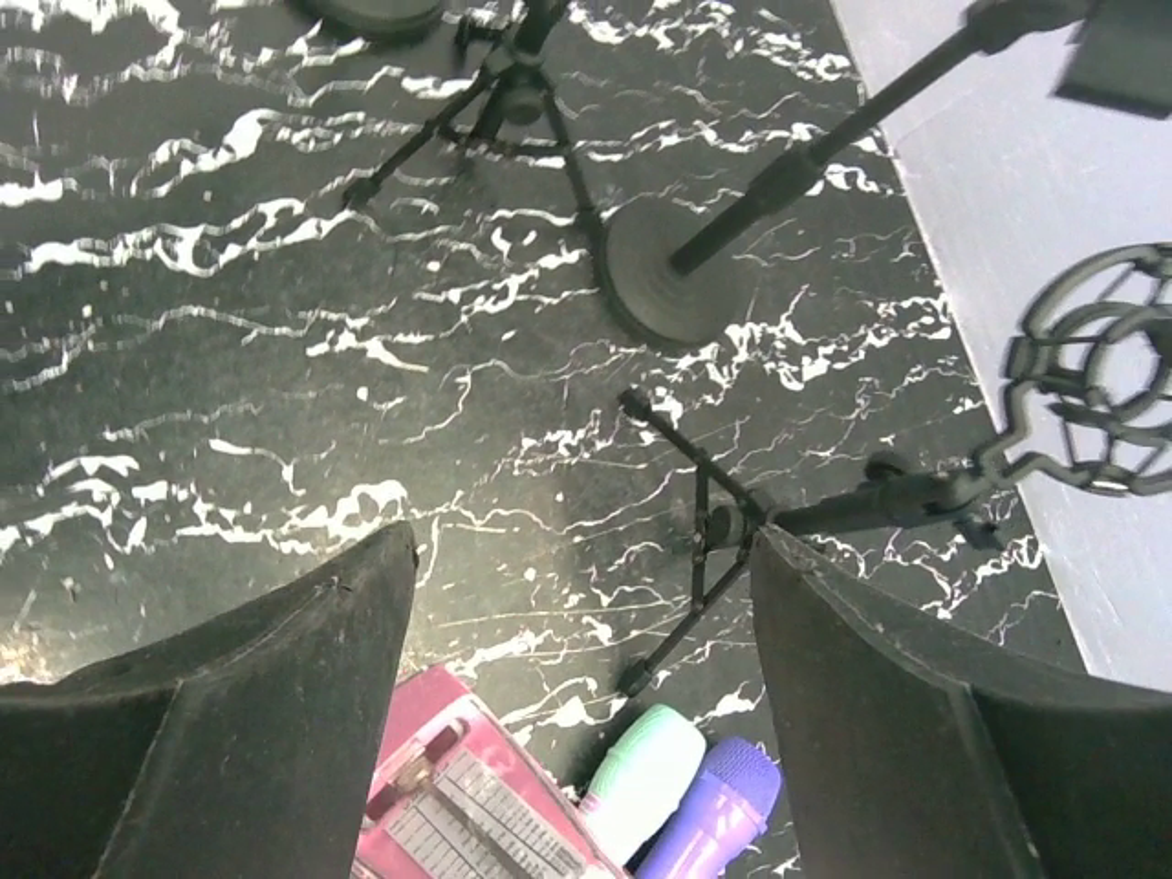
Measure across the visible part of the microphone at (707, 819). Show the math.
Actual size ≈ 4.1 cm
Endpoints: (682, 804), (748, 843)
Size in the image = sqrt((748 - 682)^2 + (843 - 804)^2) = 77 px
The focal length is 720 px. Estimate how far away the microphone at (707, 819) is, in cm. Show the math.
Depth = focal length * actual size / size in the image = 720 * 4.1 / 77 = 38.3 cm
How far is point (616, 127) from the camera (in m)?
0.508
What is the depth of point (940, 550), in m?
0.553
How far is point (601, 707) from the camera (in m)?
0.409
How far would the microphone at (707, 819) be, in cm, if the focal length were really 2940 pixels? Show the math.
Depth = focal length * actual size / size in the image = 2940 * 4.1 / 77 = 156.5 cm
